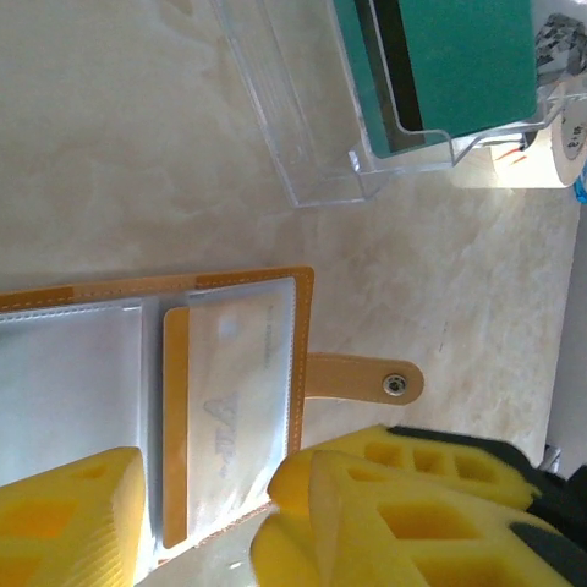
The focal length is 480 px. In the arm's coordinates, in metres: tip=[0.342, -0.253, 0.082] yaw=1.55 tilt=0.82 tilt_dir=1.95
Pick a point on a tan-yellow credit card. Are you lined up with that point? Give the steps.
Tan-yellow credit card: pixel (220, 417)
Going straight down, the gripper lands at: (84, 396)
Error right in the picture: about 0.051 m
Error up in the picture: about -0.021 m
Picture right, in the arm's axes = (cos(yaw), sin(yaw)) = (cos(1.55), sin(1.55)) = (0.021, 1.000)
Picture up, in the arm's axes = (-sin(yaw), cos(yaw)) = (-1.000, 0.021)
Move = error right * picture right + error up * picture up = 0.051 * (0.021, 1.000) + (-0.021) * (-1.000, 0.021) = (0.022, 0.051) m
Goal = tip + move = (0.342, -0.253) + (0.022, 0.051) = (0.364, -0.202) m
Length of the move = sqrt(0.022^2 + 0.051^2) = 0.056 m
Lined up (within 0.02 m)? 0.056 >= 0.02, so no
